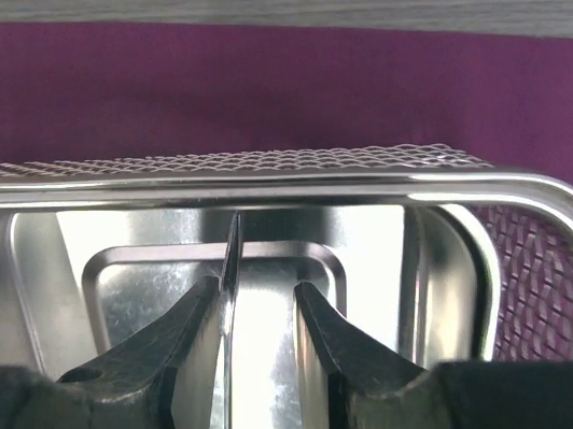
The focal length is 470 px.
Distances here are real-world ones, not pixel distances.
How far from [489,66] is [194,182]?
0.105 meters

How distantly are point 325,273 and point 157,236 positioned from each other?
0.060m

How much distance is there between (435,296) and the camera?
0.499 feet

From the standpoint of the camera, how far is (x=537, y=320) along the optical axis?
0.120 meters

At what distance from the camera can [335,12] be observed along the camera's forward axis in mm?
143

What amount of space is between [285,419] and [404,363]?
11.3 centimetres

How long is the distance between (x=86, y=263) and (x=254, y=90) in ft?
0.283

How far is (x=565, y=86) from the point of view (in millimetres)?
147

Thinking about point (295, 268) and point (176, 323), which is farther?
point (295, 268)

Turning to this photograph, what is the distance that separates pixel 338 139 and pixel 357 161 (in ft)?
0.127

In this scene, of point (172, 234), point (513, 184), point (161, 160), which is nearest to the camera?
point (513, 184)

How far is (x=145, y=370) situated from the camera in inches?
2.97

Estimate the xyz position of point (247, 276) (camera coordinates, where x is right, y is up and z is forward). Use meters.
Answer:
(-0.014, -0.022, 0.162)

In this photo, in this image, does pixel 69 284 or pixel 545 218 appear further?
pixel 69 284

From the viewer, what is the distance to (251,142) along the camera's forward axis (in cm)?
15.4

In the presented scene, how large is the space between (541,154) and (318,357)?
0.365 ft

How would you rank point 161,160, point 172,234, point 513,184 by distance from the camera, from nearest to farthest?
point 513,184, point 161,160, point 172,234

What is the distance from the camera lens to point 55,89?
0.493 ft

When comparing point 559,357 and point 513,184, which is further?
point 559,357

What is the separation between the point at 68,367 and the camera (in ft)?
0.571

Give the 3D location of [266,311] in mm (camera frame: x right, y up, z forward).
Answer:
(-7, -35, 166)

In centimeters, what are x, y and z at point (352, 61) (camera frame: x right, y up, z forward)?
(2.0, 4.7, 14.6)

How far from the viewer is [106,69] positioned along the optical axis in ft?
0.486
